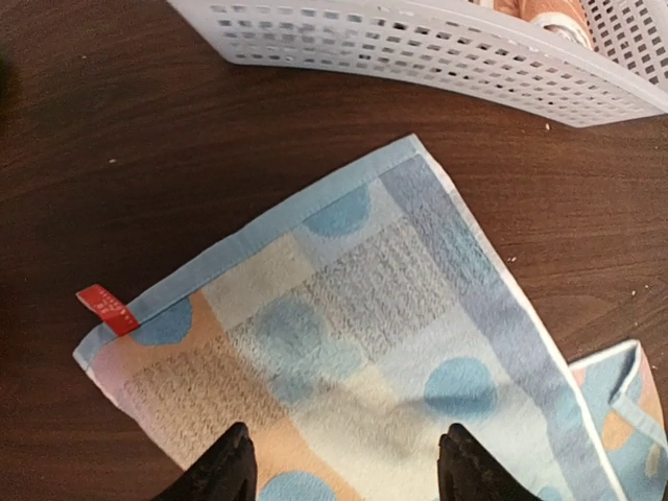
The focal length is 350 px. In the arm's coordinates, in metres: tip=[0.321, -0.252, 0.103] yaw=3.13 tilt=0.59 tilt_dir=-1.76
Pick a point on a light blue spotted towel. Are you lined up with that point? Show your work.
Light blue spotted towel: pixel (360, 323)
Spot straight below the gripper: (326, 383)
Offset right in the picture ≈ 0.019 m
Offset up in the picture ≈ 0.034 m
Picture right, in the arm's axes = (cos(yaw), sin(yaw)) = (cos(3.13), sin(3.13)) = (-1.000, 0.012)
Picture up, in the arm's axes = (-sin(yaw), cos(yaw)) = (-0.012, -1.000)
Move = offset right × picture right + offset up × picture up = 0.019 × (-1.000, 0.012) + 0.034 × (-0.012, -1.000) = (-0.019, -0.034) m
New position = tip + move = (0.321, -0.252) + (-0.019, -0.034) = (0.302, -0.286) m
Distance to move = √((-0.019)² + (-0.034)²) = 0.039 m
Lined up (within 0.02 m)? 0.039 ≥ 0.02, so no
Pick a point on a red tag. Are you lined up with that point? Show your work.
Red tag: pixel (96, 297)
Spot straight below the gripper: (326, 383)
Offset right in the picture ≈ -0.135 m
Offset up in the picture ≈ 0.042 m
Picture right, in the arm's axes = (cos(yaw), sin(yaw)) = (cos(3.13), sin(3.13)) = (-1.000, 0.012)
Picture up, in the arm's axes = (-sin(yaw), cos(yaw)) = (-0.012, -1.000)
Move = offset right × picture right + offset up × picture up = -0.135 × (-1.000, 0.012) + 0.042 × (-0.012, -1.000) = (0.134, -0.044) m
New position = tip + move = (0.321, -0.252) + (0.134, -0.044) = (0.455, -0.296) m
Distance to move = √(0.134² + (-0.044)²) = 0.141 m
Lined up (within 0.02 m)? 0.141 ≥ 0.02, so no
